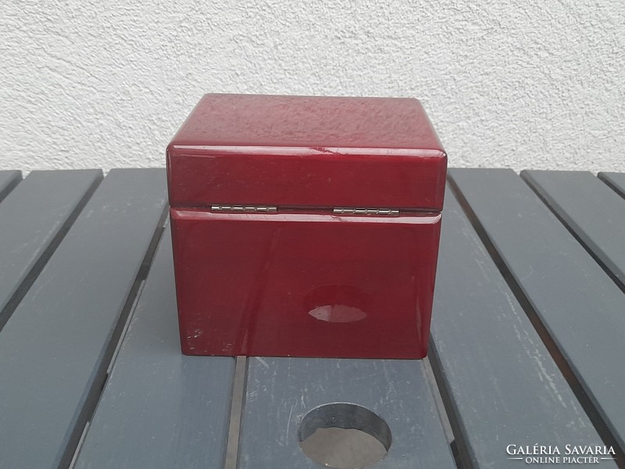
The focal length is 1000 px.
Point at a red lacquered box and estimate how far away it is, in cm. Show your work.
Position in the image: (305, 226)
Edge pixels: (172, 214), (437, 238)
Size in the image = sqrt((437 - 172)^2 + (238 - 214)^2) = 266 px
True size ≈ 14.9 cm
Distance = focal length * true size / size in the image = 1000 * 14.9 / 266 = 56.0 cm
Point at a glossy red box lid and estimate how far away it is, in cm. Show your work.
Position in the image: (308, 153)
Edge pixels: (167, 151), (446, 158)
Size in the image = sqrt((446 - 167)^2 + (158 - 151)^2) = 279 px
True size ≈ 15.1 cm
Distance = focal length * true size / size in the image = 1000 * 15.1 / 279 = 54.1 cm
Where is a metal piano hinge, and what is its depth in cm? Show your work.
Position in the image: (366, 211)
Edge pixels: (332, 210), (398, 212)
Size in the image = sqrt((398 - 332)^2 + (212 - 210)^2) = 66 px
True size ≈ 3.6 cm
Distance = focal length * true size / size in the image = 1000 * 3.6 / 66 = 54.5 cm
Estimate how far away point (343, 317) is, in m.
0.575
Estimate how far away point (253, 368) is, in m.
0.577
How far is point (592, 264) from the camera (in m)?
0.696
